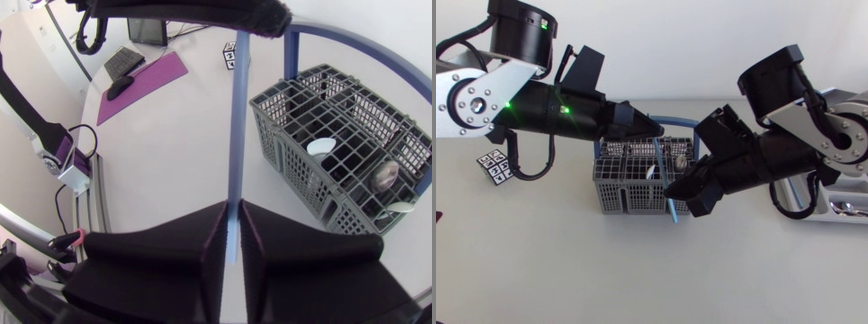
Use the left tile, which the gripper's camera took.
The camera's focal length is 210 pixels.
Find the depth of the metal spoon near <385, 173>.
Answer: Estimated at 0.126 metres.
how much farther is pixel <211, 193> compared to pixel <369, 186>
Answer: That's about 0.188 metres.
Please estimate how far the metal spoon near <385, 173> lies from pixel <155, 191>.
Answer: It's about 0.353 metres.
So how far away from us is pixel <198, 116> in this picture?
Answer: Pixel <198, 116> sits about 0.450 metres away.
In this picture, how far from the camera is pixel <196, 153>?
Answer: About 0.389 metres from the camera.
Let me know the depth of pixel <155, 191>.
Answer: Estimated at 0.369 metres.
